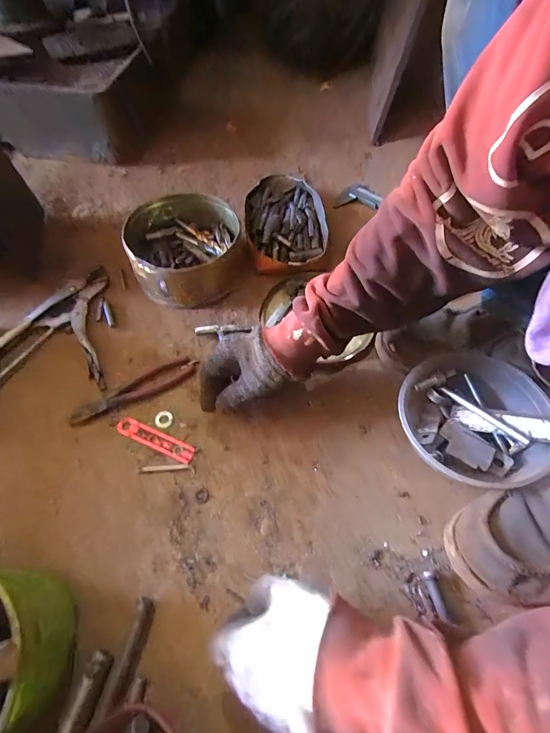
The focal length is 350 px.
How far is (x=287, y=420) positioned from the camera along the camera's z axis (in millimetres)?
486

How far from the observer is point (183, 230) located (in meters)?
0.635

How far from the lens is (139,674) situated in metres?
0.339

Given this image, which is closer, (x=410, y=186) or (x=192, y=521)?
(x=410, y=186)

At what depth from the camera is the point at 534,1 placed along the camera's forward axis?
8.91 inches

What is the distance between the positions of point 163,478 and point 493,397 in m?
0.425

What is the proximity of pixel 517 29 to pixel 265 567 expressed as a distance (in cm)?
50.8

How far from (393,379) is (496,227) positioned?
0.263 m

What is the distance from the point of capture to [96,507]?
43.4cm

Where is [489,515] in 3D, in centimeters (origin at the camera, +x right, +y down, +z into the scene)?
(22.2, 15.4, 36.7)

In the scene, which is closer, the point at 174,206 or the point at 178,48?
the point at 174,206

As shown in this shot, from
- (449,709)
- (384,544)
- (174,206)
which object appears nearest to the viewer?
(449,709)

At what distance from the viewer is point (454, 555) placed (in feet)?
1.218

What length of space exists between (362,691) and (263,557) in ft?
0.590

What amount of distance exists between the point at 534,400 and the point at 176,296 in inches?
20.00

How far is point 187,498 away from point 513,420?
0.395 m

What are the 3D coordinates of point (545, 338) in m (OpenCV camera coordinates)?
(0.160, -0.017, 0.209)

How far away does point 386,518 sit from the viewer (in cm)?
42.3

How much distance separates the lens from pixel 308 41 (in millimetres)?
987

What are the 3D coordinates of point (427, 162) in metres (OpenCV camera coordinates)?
(0.131, -0.176, 0.306)

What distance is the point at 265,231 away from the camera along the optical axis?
2.159ft

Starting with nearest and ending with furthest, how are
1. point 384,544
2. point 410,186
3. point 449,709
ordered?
point 449,709, point 410,186, point 384,544

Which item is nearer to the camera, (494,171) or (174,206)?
(494,171)
